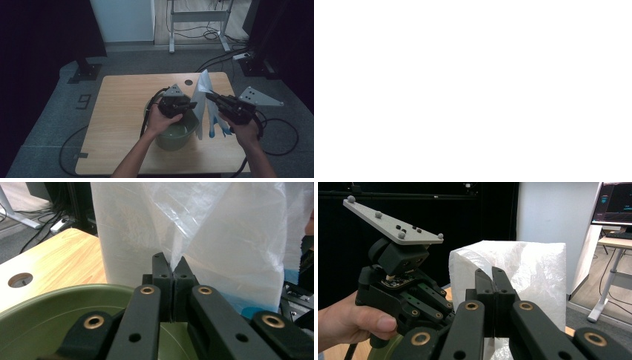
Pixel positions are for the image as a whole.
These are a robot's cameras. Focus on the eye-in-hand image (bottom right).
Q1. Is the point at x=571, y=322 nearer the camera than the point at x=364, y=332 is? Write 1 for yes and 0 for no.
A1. 0

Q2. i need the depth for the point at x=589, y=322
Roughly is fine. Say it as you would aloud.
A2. Five feet.

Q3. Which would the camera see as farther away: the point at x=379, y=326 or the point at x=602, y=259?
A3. The point at x=602, y=259.

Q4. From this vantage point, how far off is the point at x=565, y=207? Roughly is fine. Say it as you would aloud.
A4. Five feet.

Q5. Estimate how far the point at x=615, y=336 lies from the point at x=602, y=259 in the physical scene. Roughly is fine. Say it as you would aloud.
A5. Seven feet.

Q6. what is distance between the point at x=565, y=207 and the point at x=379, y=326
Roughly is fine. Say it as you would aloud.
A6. Six feet.

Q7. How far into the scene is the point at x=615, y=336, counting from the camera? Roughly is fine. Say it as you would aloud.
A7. Four feet.

